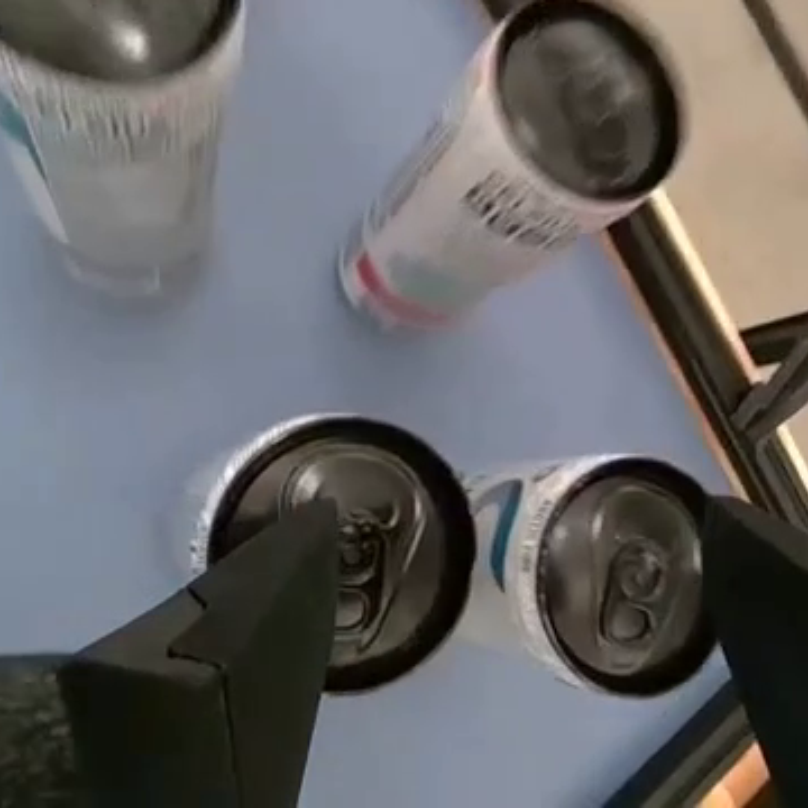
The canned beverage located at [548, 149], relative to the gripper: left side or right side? Right
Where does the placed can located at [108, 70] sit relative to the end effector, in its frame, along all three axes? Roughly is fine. 81 mm to the left, then 68 mm up, then 62 mm forward
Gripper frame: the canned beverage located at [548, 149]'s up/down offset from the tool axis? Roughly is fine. 52 mm up
